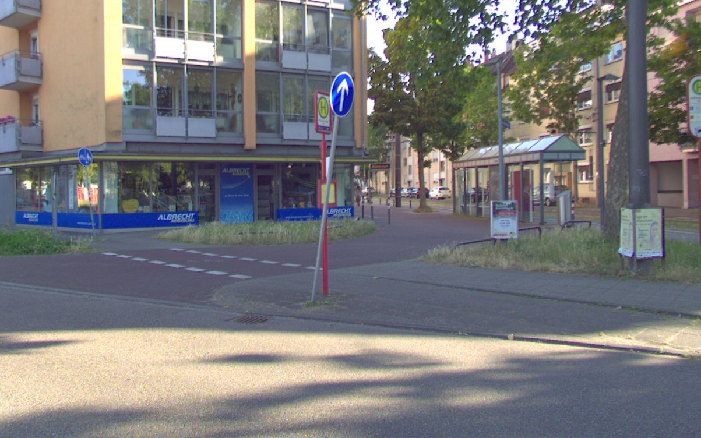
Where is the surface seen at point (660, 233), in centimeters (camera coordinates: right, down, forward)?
(538, 22, 1124)

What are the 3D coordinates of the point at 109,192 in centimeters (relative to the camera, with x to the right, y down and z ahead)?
(-869, -89, 1999)

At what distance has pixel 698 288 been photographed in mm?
9886

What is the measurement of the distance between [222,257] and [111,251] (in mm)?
3335

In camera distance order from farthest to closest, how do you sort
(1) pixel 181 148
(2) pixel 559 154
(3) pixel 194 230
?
(2) pixel 559 154 → (1) pixel 181 148 → (3) pixel 194 230

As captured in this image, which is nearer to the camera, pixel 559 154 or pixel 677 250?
pixel 677 250

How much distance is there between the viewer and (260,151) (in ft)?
72.4

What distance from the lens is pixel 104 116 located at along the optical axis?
60.6ft

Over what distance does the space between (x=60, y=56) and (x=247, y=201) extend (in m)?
9.30

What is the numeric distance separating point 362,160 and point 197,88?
7344mm

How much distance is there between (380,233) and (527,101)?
27742 millimetres

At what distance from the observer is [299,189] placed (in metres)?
28.6

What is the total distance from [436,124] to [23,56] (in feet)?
68.1

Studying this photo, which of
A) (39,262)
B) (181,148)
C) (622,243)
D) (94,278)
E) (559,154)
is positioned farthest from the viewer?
(559,154)

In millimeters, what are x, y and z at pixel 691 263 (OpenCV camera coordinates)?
(6219, 767, 11923)

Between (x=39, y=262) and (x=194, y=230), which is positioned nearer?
(x=39, y=262)

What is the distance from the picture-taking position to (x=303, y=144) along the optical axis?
2292 cm

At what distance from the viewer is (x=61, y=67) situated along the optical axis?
21245 mm

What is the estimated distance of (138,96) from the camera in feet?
68.8

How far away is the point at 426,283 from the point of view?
1030 centimetres

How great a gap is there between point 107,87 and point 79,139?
3.24 metres

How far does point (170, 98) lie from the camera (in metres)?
25.5

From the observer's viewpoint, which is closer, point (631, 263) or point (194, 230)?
point (631, 263)
